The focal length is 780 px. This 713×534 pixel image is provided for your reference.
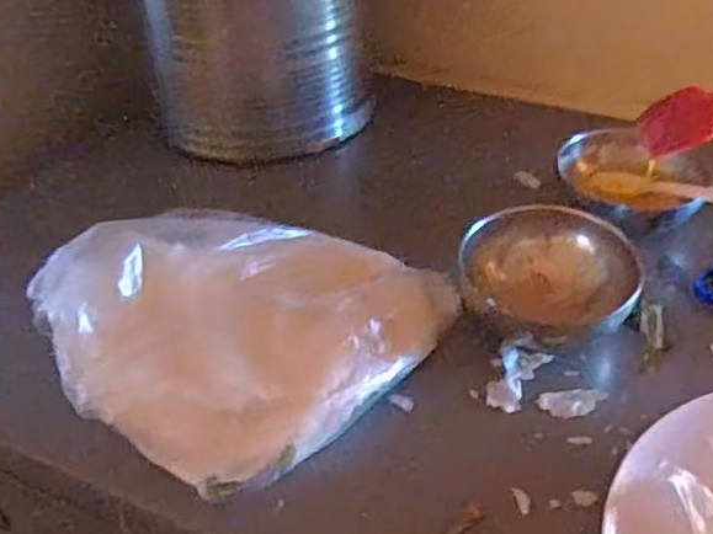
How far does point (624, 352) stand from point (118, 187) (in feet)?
1.494

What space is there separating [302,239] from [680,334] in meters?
0.263

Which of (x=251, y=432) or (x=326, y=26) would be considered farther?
(x=326, y=26)

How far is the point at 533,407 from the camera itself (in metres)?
0.474

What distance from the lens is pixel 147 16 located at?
25.39 inches

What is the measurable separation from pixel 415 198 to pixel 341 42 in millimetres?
160

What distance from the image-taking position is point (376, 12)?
2.770ft

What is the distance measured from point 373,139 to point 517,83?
0.787 feet

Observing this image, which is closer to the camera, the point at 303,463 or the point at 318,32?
the point at 303,463

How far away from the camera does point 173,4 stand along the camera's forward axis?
2.054ft

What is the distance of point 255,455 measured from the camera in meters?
0.450

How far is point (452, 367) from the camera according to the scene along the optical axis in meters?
0.498

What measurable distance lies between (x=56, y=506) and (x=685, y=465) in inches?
39.41

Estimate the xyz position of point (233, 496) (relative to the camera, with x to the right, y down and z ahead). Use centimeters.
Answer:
(-6.9, 12.9, 43.8)

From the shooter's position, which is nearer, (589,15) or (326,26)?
(326,26)

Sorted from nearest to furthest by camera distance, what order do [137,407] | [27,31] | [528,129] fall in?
[137,407]
[27,31]
[528,129]

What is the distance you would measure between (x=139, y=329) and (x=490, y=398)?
21.9 cm

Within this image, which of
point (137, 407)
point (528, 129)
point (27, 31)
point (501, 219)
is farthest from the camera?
point (528, 129)

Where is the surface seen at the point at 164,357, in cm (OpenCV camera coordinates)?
(-11.3, 5.3, 46.0)

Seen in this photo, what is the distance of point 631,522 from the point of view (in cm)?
39.4

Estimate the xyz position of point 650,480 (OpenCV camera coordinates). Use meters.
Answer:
(0.155, 0.113, 0.407)

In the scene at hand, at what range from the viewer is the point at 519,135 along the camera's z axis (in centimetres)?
72.4

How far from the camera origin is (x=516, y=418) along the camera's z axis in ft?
1.539
